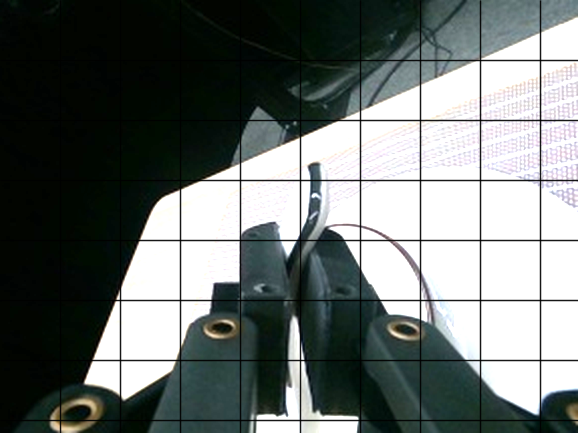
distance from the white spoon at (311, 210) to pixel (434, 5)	1.73 m
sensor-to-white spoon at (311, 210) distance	0.09 m
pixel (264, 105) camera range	1.64 m
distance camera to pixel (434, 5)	1.58 m
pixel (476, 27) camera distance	1.38 m
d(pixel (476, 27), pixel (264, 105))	0.72 m
